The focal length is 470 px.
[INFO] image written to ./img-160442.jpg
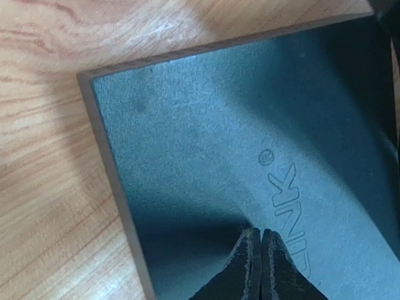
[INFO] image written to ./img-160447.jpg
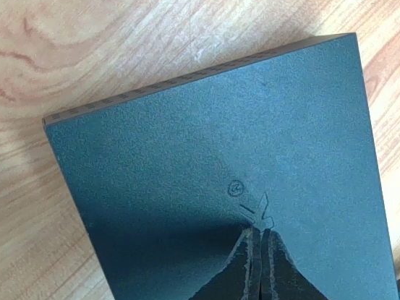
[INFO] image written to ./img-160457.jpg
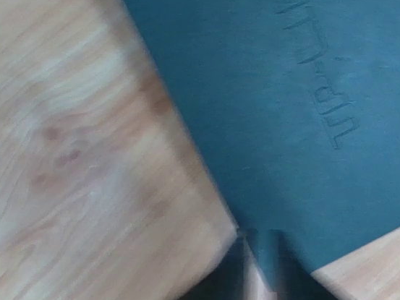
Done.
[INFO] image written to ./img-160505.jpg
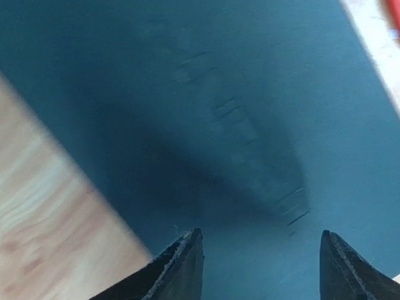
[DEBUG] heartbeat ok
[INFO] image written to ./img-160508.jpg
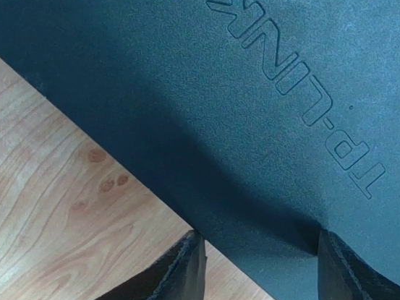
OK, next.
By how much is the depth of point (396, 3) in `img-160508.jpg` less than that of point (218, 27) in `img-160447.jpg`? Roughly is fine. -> 0.04 m.
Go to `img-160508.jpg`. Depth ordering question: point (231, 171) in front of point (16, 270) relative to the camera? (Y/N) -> Y.
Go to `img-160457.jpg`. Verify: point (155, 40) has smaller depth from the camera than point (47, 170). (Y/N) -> Y.
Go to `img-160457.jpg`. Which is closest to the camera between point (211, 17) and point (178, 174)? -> Point (211, 17).
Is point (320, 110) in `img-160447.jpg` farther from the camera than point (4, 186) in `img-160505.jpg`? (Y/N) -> N.
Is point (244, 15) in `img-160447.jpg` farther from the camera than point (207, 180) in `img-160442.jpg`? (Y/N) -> Y.
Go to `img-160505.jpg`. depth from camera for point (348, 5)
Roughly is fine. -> 0.17 m.
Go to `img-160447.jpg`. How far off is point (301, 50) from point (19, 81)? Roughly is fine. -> 0.08 m.
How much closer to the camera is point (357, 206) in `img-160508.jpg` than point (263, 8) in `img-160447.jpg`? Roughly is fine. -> 0.02 m.
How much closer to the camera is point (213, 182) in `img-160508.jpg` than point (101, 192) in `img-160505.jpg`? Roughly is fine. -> 0.02 m.
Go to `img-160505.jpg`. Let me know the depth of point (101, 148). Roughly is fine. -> 0.15 m.
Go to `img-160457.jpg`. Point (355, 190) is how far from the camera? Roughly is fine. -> 0.17 m.
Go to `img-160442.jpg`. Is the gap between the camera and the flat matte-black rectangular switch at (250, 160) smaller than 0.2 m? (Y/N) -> Y.
